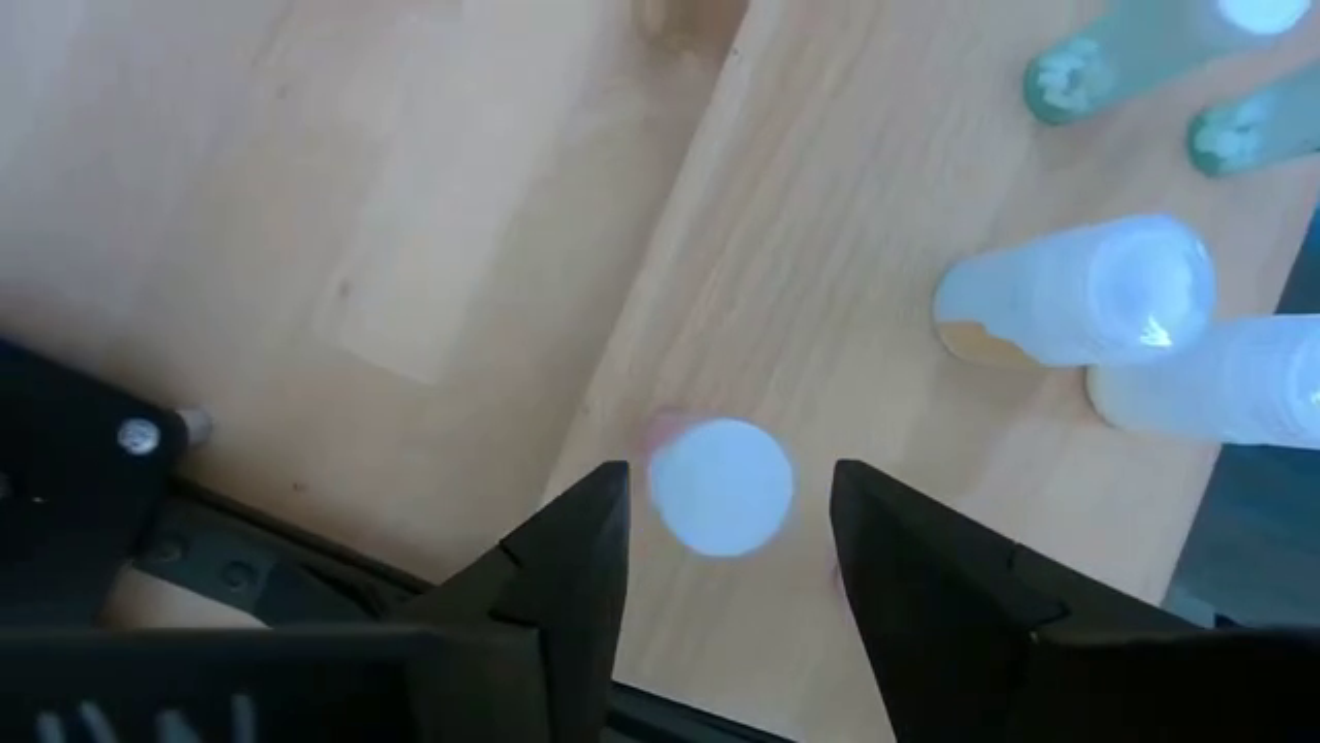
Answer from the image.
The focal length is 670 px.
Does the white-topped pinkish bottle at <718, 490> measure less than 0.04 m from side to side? Yes
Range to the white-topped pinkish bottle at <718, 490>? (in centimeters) 12.6 cm.
